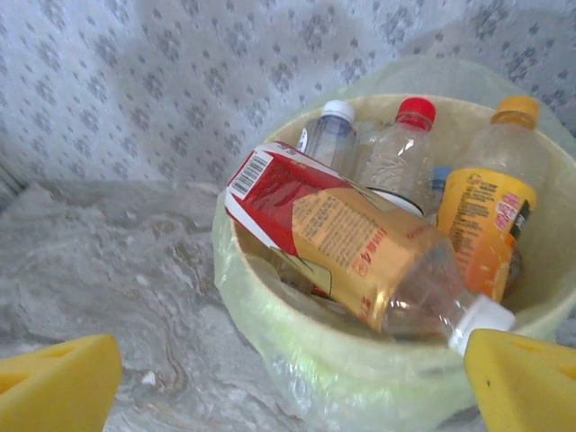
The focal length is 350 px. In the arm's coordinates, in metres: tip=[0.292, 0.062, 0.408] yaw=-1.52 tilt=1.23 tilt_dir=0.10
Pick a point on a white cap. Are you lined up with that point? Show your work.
White cap: pixel (338, 108)
Where the gripper would land if lowered straight down: below the picture
Error right in the picture ≈ 0.038 m
Error up in the picture ≈ 0.265 m
Picture right, in the arm's axes = (cos(yaw), sin(yaw)) = (cos(-1.52), sin(-1.52)) = (0.051, -0.999)
Picture up, in the arm's axes = (-sin(yaw), cos(yaw)) = (0.999, 0.051)
Move = error right × picture right + error up × picture up = 0.038 × (0.051, -0.999) + 0.265 × (0.999, 0.051) = (0.267, -0.024) m
New position = tip + move = (0.292, 0.062) + (0.267, -0.024) = (0.559, 0.038) m
Length of the move = √(0.267² + (-0.024)²) = 0.268 m
Lined up (within 0.02 m)? 0.268 ≥ 0.02, so no
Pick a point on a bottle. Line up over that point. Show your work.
Bottle: pixel (495, 180)
Where the gripper would land if lowered straight down: below the picture
Error right in the picture ≈ 0.130 m
Error up in the picture ≈ 0.144 m
Picture right, in the arm's axes = (cos(yaw), sin(yaw)) = (cos(-1.52), sin(-1.52)) = (0.051, -0.999)
Picture up, in the arm's axes = (-sin(yaw), cos(yaw)) = (0.999, 0.051)
Move = error right × picture right + error up × picture up = 0.130 × (0.051, -0.999) + 0.144 × (0.999, 0.051) = (0.150, -0.123) m
New position = tip + move = (0.292, 0.062) + (0.150, -0.123) = (0.442, -0.061) m
Length of the move = √(0.150² + (-0.123)²) = 0.194 m
Already lined up (within 0.02 m)? 0.194 ≥ 0.02, so no
